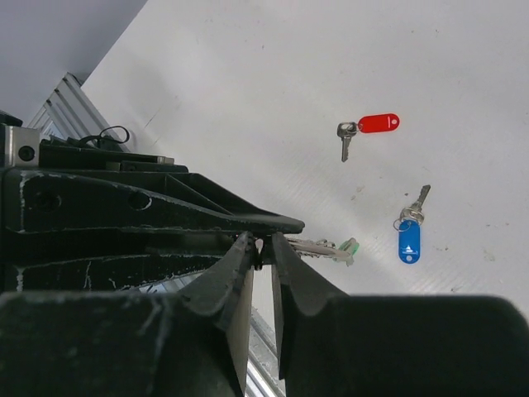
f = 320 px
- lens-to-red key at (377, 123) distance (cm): 40
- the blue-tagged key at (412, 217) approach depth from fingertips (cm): 14
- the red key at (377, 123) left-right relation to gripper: right
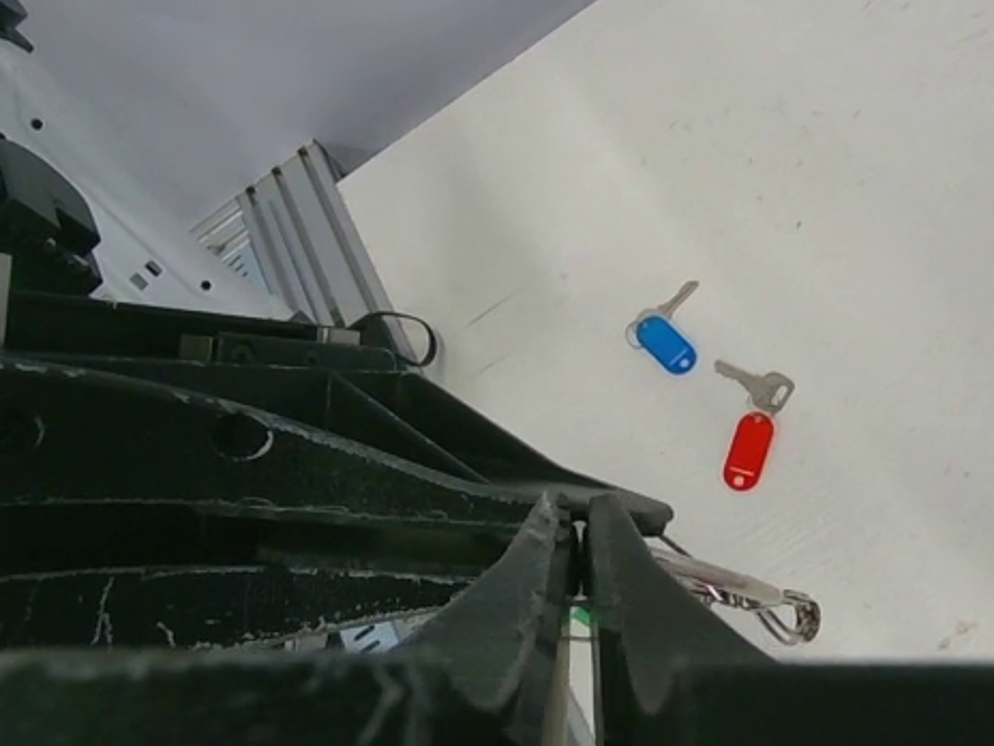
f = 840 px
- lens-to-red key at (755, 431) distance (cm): 50
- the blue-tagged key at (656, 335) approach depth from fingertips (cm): 30
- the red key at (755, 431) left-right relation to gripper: right
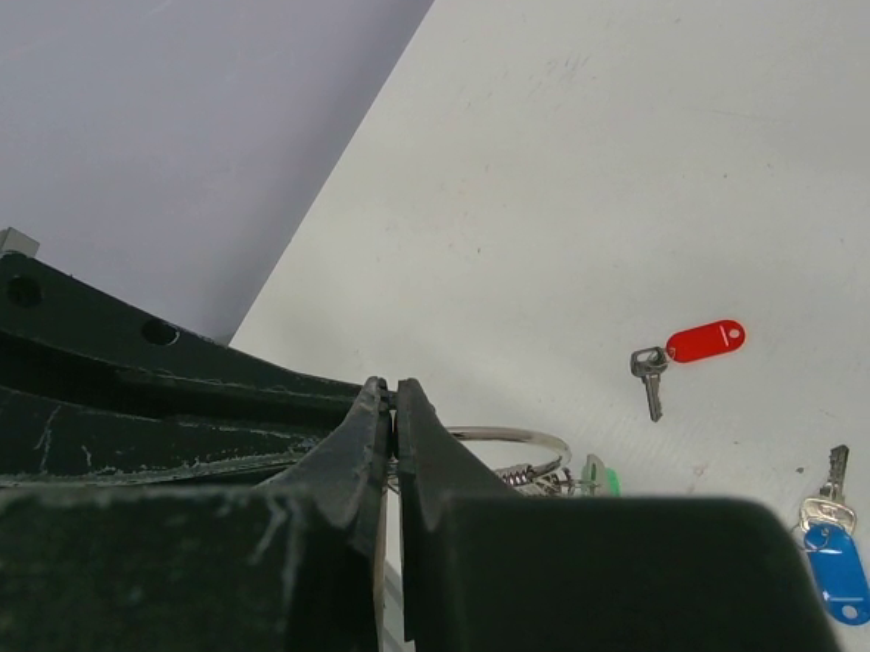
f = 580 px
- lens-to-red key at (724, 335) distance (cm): 38
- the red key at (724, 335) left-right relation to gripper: right
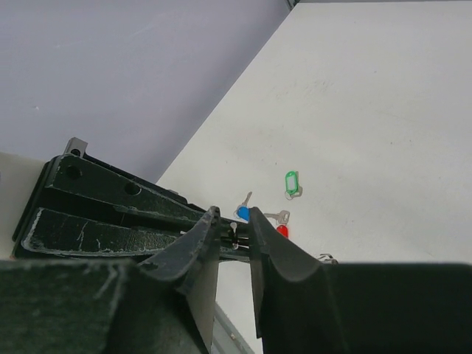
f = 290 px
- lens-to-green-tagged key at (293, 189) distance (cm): 53
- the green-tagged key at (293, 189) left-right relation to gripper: right
